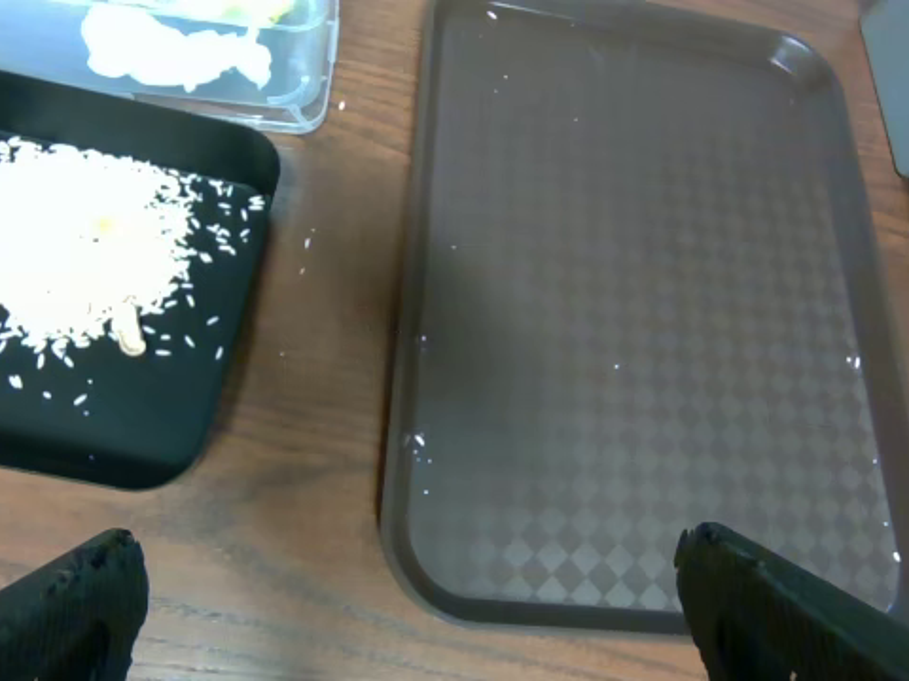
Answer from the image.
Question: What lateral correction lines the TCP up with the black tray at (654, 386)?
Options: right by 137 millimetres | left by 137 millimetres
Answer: right by 137 millimetres

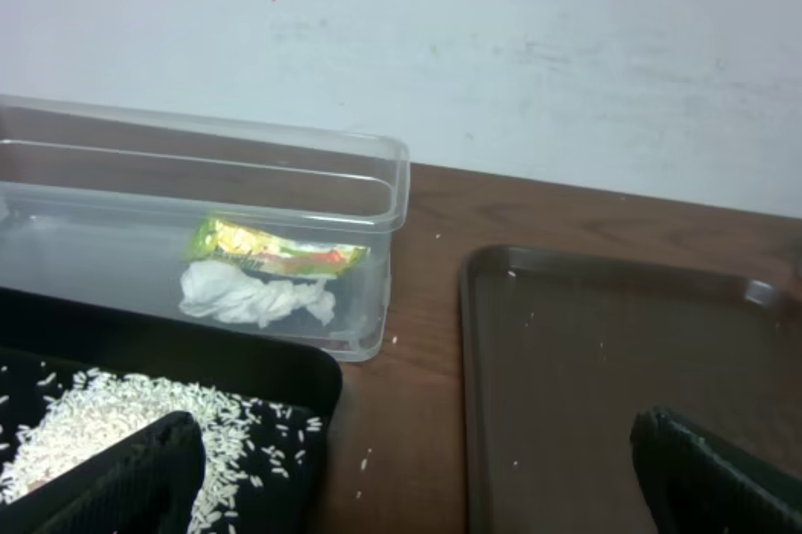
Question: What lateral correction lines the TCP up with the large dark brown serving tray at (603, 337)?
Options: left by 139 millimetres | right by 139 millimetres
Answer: right by 139 millimetres

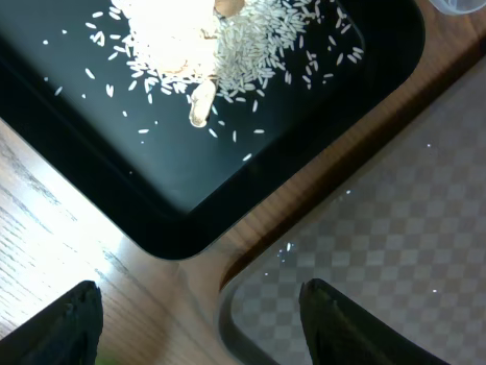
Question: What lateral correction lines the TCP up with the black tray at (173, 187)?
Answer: Left by 16 millimetres

